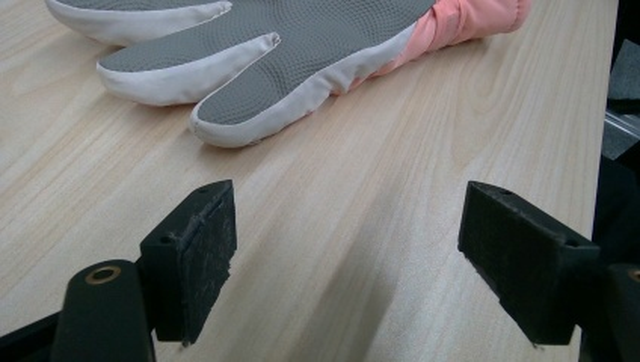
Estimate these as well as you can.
Is the spot at pixel 618,202 further away from the camera than the spot at pixel 292,118? Answer yes or no.
=> yes
distance camera the palm-up glove near 302,46
Give it in cm.
=> That's 13.5cm.
What's the camera depth reading for the spot at pixel 494,118, in cm?
=> Estimated at 17.4cm.
So how far away from us is the spot at pixel 390,35 in this picture, in cm?
=> Looks like 14.5cm.
Of the two, the spot at pixel 150,204 and the spot at pixel 600,98, which one is farther back?
=> I'd go with the spot at pixel 600,98.
Camera-to-spot at pixel 432,239 range, in cm?
=> Around 13.8cm.
